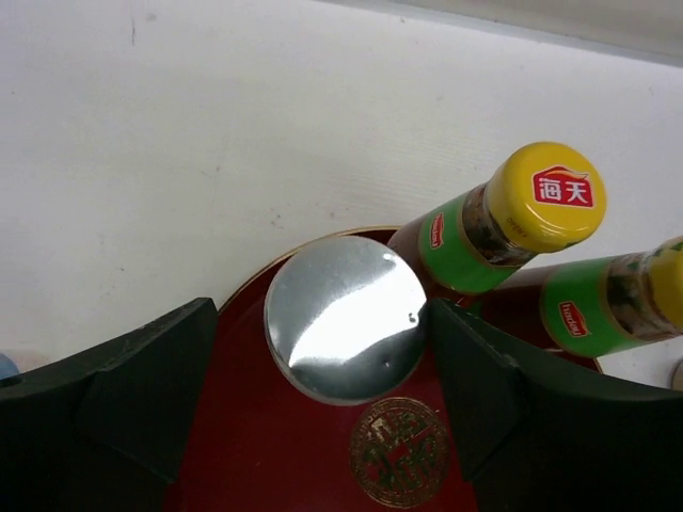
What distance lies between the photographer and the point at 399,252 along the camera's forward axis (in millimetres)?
196

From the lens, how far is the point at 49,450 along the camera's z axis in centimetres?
6.5

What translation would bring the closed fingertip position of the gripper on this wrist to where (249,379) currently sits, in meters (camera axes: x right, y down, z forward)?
(-0.051, 0.061, 0.125)

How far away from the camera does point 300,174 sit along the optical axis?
0.32 meters

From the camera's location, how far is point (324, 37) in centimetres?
35.2

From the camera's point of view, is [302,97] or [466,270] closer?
[466,270]

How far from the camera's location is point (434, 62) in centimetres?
36.3

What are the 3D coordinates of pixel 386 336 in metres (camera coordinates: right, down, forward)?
(0.018, 0.025, 0.138)

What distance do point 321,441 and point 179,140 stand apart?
9.38 inches

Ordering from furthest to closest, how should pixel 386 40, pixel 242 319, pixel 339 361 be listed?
pixel 386 40, pixel 242 319, pixel 339 361

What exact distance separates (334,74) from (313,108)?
3.8cm

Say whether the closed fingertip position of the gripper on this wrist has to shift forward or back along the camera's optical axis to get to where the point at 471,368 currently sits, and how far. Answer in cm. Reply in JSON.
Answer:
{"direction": "back", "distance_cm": 4.4}

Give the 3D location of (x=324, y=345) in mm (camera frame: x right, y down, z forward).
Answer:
(-3, 27, 134)

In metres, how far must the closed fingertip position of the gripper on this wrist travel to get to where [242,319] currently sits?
0.14

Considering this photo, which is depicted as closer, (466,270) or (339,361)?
(339,361)

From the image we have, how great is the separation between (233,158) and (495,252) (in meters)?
0.23

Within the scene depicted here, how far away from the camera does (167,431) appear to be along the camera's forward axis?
4.31 inches

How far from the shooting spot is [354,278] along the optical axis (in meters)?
0.14

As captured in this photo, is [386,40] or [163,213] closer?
[163,213]

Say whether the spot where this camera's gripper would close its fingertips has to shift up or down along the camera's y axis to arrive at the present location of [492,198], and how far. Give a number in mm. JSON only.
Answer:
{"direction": "up", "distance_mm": 36}

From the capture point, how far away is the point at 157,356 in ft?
0.34

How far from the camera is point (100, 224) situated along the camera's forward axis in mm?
287

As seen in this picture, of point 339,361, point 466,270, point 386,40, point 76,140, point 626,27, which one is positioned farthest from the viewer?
point 626,27

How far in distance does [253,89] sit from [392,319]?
261 millimetres

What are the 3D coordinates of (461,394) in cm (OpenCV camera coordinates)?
(3.5, 3.7, 11.5)

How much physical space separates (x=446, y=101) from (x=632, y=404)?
0.35 m

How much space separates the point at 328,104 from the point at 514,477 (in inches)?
12.21
